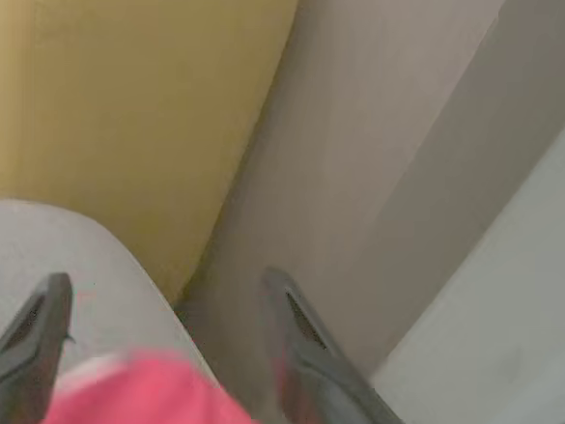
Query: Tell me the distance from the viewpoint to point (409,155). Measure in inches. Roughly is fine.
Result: 19 in
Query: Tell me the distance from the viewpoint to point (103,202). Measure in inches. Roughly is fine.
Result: 19 in
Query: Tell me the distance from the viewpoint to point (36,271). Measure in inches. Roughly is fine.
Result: 12 in
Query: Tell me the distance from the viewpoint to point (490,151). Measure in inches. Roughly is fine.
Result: 22 in
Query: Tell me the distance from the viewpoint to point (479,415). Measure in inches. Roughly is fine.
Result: 28 in
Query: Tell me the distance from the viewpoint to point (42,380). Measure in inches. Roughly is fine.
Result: 3 in
